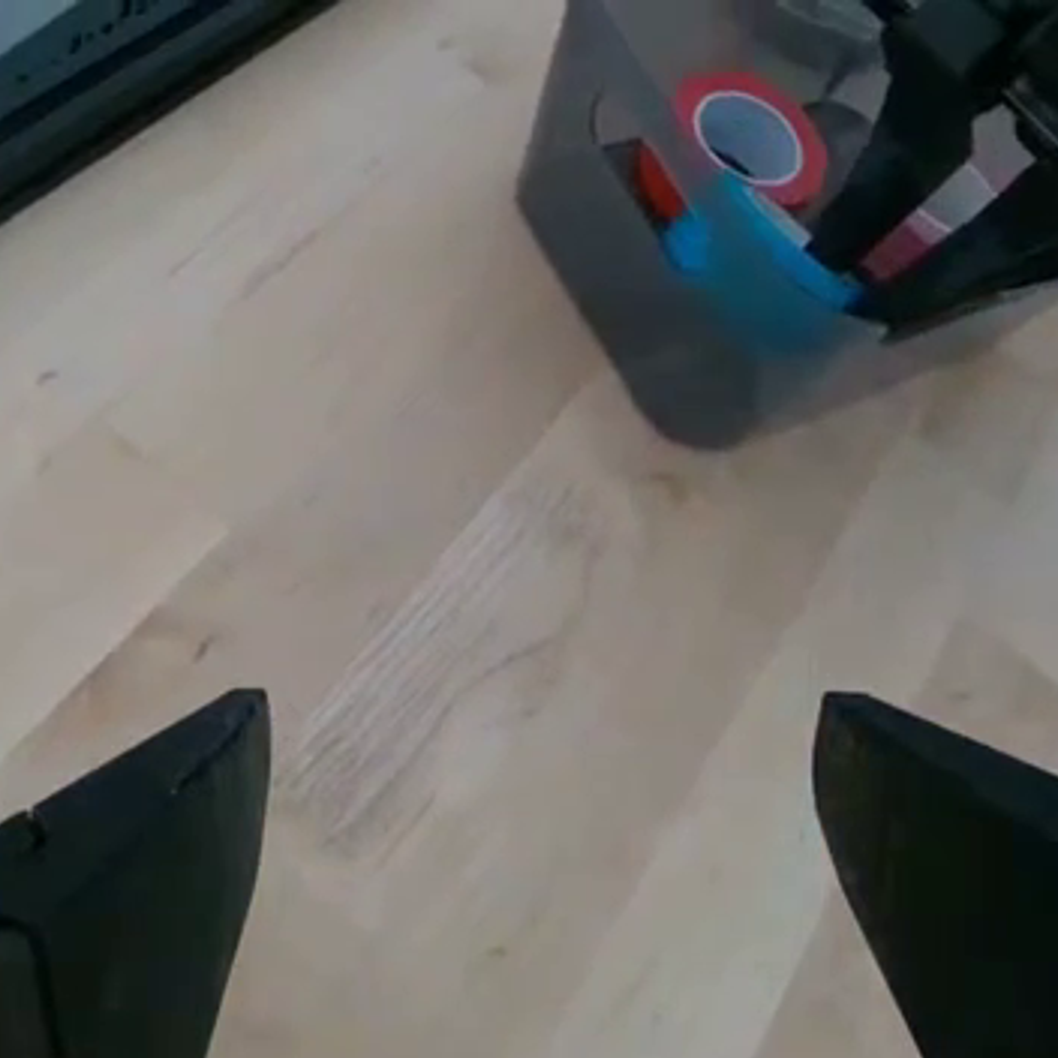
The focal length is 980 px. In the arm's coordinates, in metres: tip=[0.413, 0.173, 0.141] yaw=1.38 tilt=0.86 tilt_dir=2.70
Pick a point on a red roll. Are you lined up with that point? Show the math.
Red roll: pixel (749, 136)
Where the gripper would land if it went straight down: (328, 892)
Offset right in the image ≈ 0.128 m
Offset up in the image ≈ 0.249 m
Image right, in the arm's axes = (cos(yaw), sin(yaw)) = (cos(1.38), sin(1.38)) = (0.190, 0.982)
Image up, in the arm's axes = (-sin(yaw), cos(yaw)) = (-0.982, 0.190)
Move = offset right * image right + offset up * image up = 0.128 * (0.190, 0.982) + 0.249 * (-0.982, 0.190) = (-0.220, 0.173) m
Target = tip + move = (0.413, 0.173) + (-0.220, 0.173) = (0.193, 0.346) m
Distance to move = sqrt((-0.220)^2 + 0.173^2) = 0.280 m
Lined up (within 0.02 m)? 0.280 >= 0.02, so no
